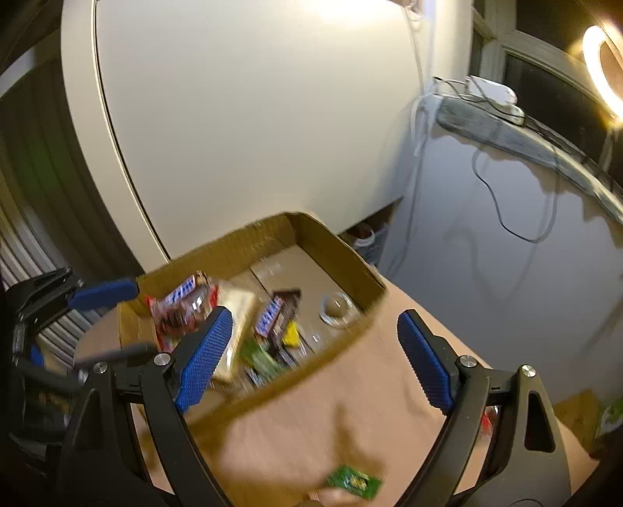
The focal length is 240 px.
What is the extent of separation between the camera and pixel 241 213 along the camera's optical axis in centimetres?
35.1

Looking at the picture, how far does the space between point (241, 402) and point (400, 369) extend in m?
0.160

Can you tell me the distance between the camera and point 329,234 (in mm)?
276

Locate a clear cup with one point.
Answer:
(335, 310)

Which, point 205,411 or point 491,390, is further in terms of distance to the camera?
point 205,411

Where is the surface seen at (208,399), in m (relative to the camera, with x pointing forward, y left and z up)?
(0.186, 0.104, -0.152)

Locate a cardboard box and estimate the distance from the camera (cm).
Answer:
(249, 242), 29.5 cm

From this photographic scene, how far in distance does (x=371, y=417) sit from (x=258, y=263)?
0.761 feet

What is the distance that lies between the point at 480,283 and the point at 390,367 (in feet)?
1.780

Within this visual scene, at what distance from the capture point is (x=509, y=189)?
1.317ft

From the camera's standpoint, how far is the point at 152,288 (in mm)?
234

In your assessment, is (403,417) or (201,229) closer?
(403,417)

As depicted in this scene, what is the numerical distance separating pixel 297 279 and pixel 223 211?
0.475ft

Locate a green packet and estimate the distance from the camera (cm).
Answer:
[259, 357], 20.1 cm

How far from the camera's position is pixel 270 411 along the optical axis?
18.8cm

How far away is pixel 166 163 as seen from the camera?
0.751 feet

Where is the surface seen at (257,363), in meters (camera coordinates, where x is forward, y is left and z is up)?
(0.200, 0.052, -0.109)

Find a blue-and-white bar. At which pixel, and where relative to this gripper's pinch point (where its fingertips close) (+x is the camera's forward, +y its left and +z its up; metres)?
(183, 291), offset (0.083, 0.132, -0.009)

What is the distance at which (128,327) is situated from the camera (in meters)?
0.193

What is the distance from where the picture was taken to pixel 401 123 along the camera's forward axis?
47.3 cm

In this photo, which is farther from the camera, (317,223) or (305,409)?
(317,223)
